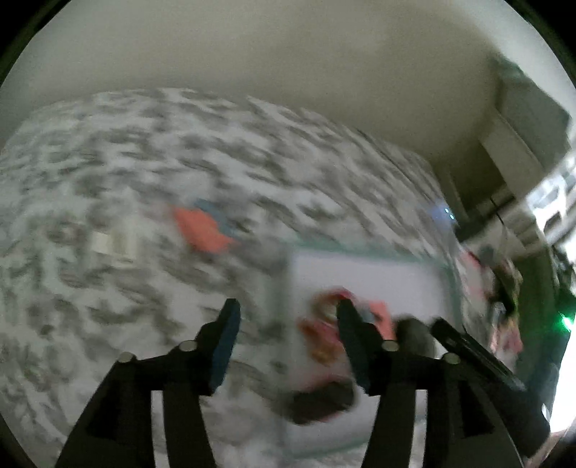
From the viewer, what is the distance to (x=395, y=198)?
1.213ft

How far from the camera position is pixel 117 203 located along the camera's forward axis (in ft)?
0.727

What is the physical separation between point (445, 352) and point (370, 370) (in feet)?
1.080

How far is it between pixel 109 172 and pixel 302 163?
298mm

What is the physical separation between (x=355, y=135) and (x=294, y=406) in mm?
487

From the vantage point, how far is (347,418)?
0.638 ft

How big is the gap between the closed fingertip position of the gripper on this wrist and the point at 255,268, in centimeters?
12.0

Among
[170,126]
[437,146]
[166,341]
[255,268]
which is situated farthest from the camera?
[437,146]

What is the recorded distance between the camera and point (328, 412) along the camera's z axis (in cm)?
15.9

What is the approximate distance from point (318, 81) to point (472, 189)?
0.573 metres

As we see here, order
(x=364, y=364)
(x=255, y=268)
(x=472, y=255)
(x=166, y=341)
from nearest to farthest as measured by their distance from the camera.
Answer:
1. (x=364, y=364)
2. (x=166, y=341)
3. (x=255, y=268)
4. (x=472, y=255)

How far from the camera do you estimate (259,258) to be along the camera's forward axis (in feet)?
0.823

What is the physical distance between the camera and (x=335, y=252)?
0.259 m

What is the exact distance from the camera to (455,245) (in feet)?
1.156

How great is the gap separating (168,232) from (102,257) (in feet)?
0.301

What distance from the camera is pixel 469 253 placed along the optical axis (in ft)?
1.344

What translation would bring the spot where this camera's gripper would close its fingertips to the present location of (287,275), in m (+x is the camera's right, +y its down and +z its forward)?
(0.000, -0.003, 0.121)

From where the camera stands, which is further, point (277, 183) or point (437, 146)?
point (437, 146)

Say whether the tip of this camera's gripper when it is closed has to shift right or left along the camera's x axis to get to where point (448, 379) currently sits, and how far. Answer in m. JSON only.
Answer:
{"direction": "right", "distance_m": 0.057}

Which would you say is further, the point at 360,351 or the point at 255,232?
the point at 255,232

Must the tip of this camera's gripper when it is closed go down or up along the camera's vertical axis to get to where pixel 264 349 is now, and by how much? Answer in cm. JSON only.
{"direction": "down", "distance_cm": 7.1}

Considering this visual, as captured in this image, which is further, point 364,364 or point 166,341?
point 166,341

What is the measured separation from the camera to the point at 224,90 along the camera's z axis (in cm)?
39.4

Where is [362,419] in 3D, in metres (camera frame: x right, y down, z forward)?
(0.091, 0.209, 0.197)

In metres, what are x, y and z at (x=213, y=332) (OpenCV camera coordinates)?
(-0.029, 0.034, 0.081)

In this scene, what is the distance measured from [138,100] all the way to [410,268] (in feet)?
1.997

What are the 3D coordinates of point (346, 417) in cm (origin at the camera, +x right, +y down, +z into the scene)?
(6.9, 19.7, 19.5)
